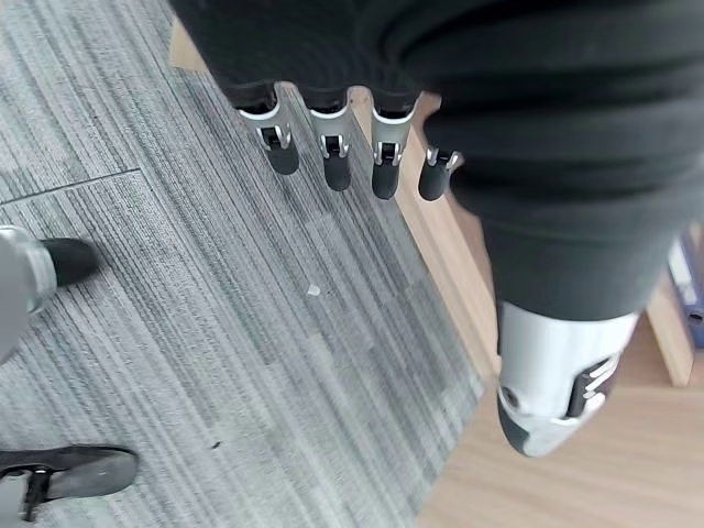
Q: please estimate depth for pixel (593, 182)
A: 0.054 metres
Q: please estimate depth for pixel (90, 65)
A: 0.561 metres
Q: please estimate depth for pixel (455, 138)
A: 0.064 metres
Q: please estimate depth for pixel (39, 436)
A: 0.460 metres
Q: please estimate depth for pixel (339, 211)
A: 0.785 metres
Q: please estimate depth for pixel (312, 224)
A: 0.742 metres
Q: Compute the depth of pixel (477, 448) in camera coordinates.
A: 0.779 metres
